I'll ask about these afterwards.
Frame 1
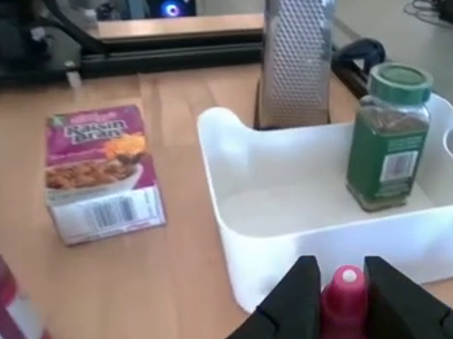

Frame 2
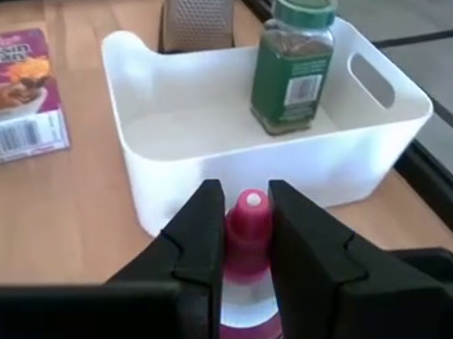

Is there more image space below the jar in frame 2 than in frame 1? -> Yes
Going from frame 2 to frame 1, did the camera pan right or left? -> Left
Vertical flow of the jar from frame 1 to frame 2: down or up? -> Up
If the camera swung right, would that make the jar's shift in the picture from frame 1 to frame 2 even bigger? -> Yes
